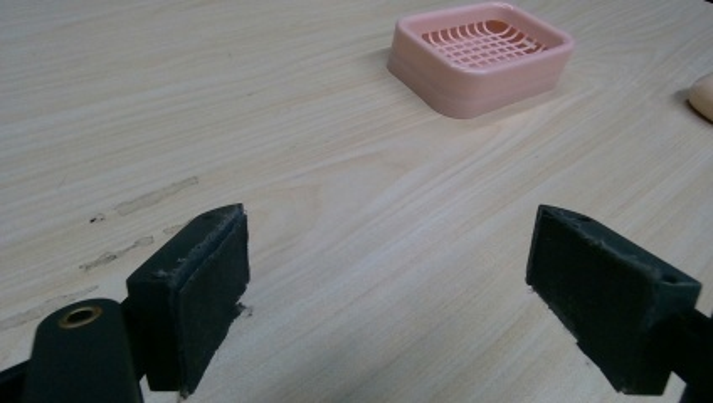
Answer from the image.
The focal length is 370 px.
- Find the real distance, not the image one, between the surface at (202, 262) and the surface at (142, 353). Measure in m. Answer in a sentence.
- Taking depth into account, the surface at (202, 262) and the surface at (142, 353) are 0.019 meters apart.
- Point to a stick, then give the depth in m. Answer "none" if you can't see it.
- none
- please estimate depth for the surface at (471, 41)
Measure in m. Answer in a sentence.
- Along the camera's viewing axis, the surface at (471, 41) is 0.285 meters out.
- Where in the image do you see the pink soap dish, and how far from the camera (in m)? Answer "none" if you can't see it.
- (483, 56), 0.270 meters
